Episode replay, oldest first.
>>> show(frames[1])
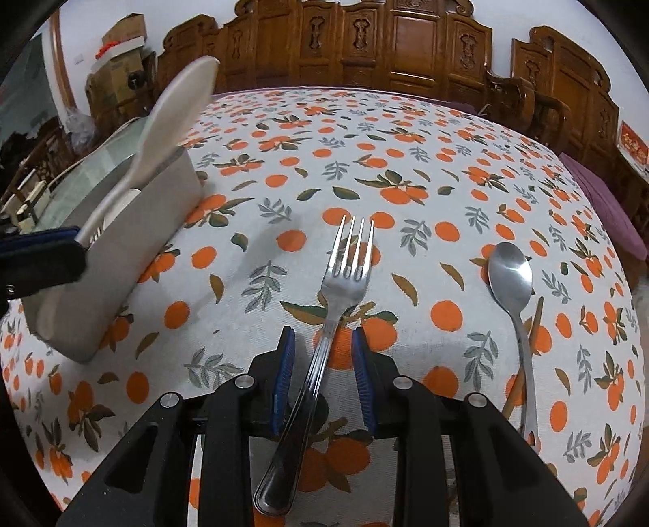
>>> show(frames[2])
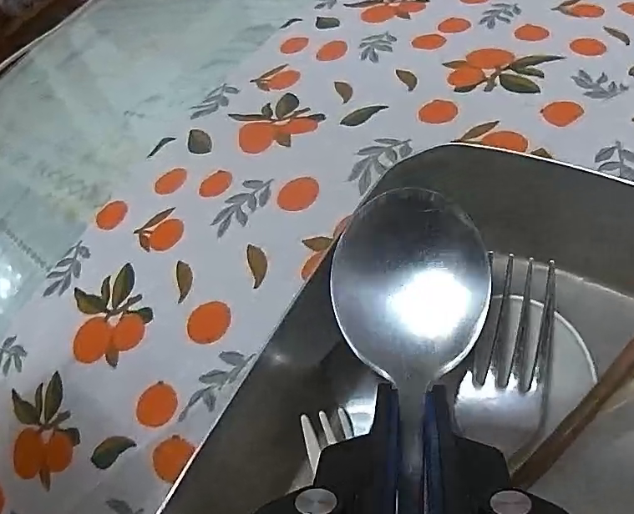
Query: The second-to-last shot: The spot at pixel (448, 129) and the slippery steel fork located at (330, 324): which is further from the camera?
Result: The spot at pixel (448, 129)
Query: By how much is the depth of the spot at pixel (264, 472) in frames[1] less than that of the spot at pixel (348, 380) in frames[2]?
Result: 68 mm
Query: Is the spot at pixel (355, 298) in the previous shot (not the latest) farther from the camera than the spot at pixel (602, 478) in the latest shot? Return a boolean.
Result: True
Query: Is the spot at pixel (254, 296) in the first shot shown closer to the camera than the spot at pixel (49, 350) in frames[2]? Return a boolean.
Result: True
